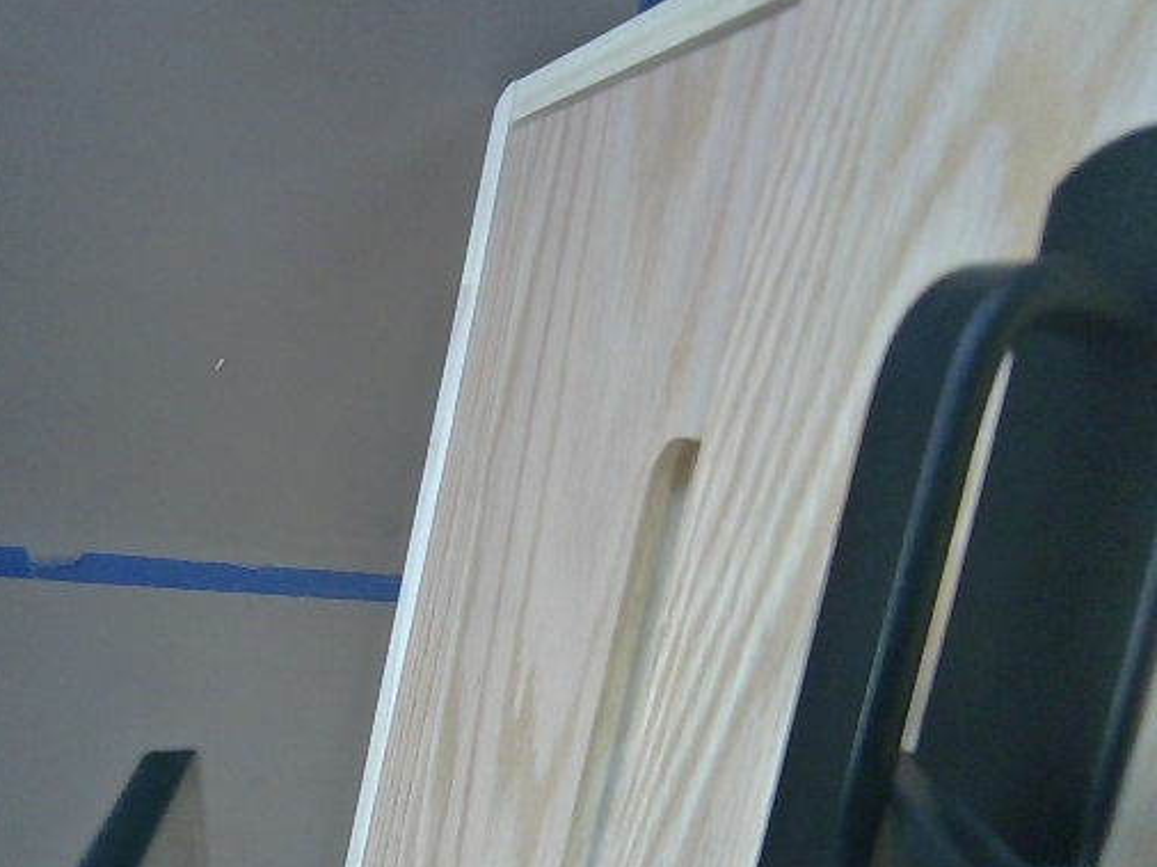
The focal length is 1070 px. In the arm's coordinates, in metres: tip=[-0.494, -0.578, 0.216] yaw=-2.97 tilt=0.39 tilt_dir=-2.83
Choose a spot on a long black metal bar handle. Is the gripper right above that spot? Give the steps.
Long black metal bar handle: at (977, 316)
Where the gripper would land: (252, 548)
Gap right in the image ≈ 0.038 m
Gap up in the image ≈ 0.066 m
Image right, in the arm's axes = (cos(yaw), sin(yaw)) = (cos(-2.97), sin(-2.97)) = (-0.985, -0.171)
Image up, in the arm's axes = (-sin(yaw), cos(yaw)) = (0.171, -0.985)
Move = gap right × image right + gap up × image up = 0.038 × (-0.985, -0.171) + 0.066 × (0.171, -0.985) = (-0.026, -0.072) m
New position = tip + move = (-0.494, -0.578) + (-0.026, -0.072) = (-0.520, -0.650) m
Distance to move = √((-0.026)² + (-0.072)²) = 0.077 m
Lined up (within 0.02 m)? 0.077 ≥ 0.02, so no
